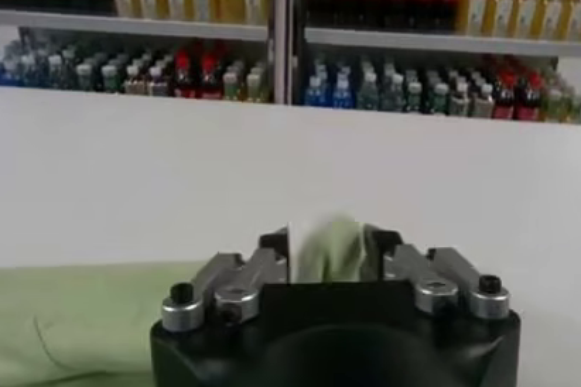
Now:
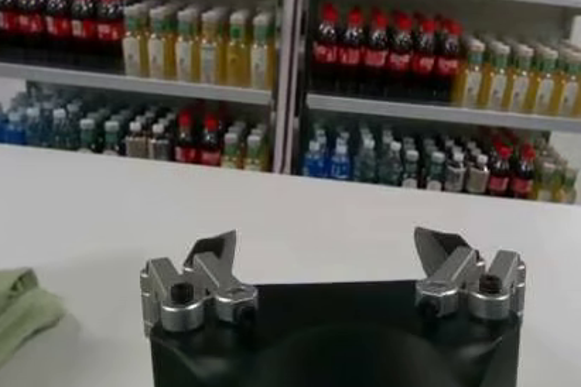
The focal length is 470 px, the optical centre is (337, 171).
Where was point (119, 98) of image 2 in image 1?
[114, 42]
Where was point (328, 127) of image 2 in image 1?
[329, 63]
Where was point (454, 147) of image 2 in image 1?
[458, 78]
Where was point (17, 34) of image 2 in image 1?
out of view
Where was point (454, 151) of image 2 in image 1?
[458, 82]
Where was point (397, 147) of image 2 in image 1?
[400, 80]
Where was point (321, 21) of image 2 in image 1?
out of view
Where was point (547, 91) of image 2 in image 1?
[555, 14]
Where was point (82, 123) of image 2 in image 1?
[79, 69]
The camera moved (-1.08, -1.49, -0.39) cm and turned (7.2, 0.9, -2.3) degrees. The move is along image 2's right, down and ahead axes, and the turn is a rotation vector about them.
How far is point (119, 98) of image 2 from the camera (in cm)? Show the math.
In image 1: (114, 42)
Lens distortion: small
Without the rotation = (114, 42) rotated by (-7.2, -0.9, 2.3) degrees = (115, 94)
Parallax in x = 115 - 119 = -4 px, too small to triangulate
Depth: about 162.0 cm
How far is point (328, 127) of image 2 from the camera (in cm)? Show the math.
In image 1: (329, 63)
Lens distortion: small
Without the rotation = (329, 63) rotated by (-7.2, -0.9, 2.3) degrees = (325, 123)
Parallax in y = 123 - 127 = -4 px, too small to triangulate
Depth: about 160.6 cm
